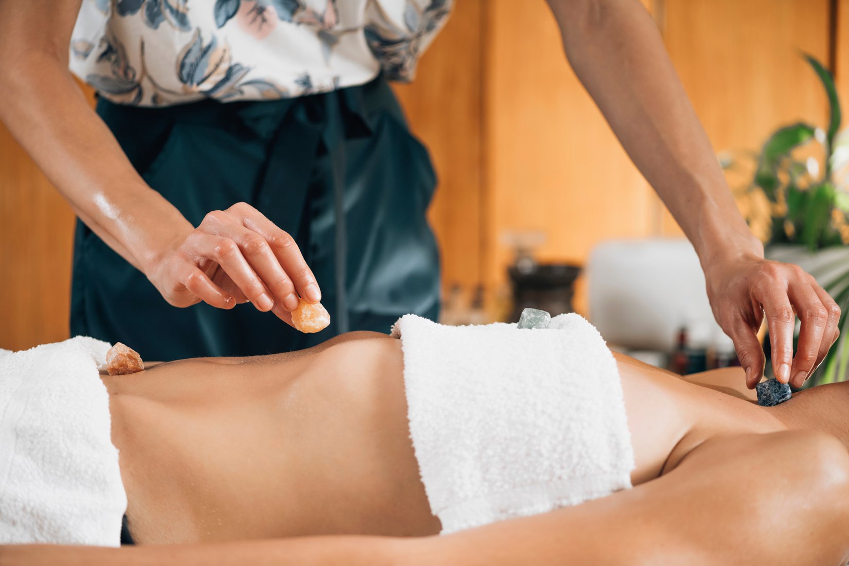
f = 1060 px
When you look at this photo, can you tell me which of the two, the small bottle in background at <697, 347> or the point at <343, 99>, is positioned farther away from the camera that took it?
the small bottle in background at <697, 347>

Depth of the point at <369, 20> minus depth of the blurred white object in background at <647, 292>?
-0.617 m

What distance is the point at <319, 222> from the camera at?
0.789 m

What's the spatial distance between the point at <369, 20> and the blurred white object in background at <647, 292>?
0.729 m

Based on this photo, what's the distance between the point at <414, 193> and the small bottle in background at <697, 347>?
0.497 m

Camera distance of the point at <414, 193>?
0.862 m

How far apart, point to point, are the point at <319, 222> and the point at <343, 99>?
0.094 m

